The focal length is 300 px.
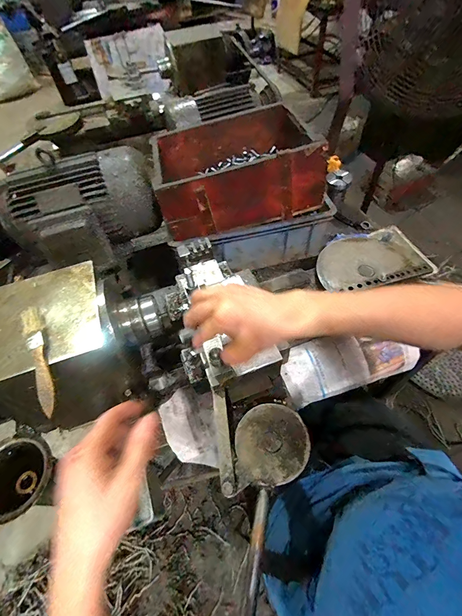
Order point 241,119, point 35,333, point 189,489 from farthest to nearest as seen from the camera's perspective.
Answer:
point 189,489, point 241,119, point 35,333

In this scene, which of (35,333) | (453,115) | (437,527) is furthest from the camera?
(453,115)

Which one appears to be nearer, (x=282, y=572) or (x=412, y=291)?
(x=412, y=291)

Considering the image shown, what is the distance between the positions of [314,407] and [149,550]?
2.905ft

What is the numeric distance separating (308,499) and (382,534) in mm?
238

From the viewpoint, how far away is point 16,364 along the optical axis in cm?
36.1

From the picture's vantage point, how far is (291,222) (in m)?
0.712

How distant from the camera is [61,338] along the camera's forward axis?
38.0 centimetres

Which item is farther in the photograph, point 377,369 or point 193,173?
point 193,173

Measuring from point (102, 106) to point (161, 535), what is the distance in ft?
5.333

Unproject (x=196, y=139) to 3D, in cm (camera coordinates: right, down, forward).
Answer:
(-8.9, -42.9, 76.8)

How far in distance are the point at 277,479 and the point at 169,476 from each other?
36.62 inches

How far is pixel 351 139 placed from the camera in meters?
2.434

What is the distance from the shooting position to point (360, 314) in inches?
12.81

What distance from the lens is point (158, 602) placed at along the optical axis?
3.287ft

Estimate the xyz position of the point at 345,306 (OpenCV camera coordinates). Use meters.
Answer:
(0.125, -0.002, 0.328)

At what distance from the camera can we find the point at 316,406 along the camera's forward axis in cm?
63.7

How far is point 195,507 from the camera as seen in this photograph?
1.127 metres

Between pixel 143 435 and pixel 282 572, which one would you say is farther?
pixel 282 572

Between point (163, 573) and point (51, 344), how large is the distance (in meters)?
1.089

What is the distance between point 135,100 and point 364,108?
6.466 ft

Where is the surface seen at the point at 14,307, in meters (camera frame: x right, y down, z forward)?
(-0.292, 0.000, 0.408)

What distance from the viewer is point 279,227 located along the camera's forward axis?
0.718m
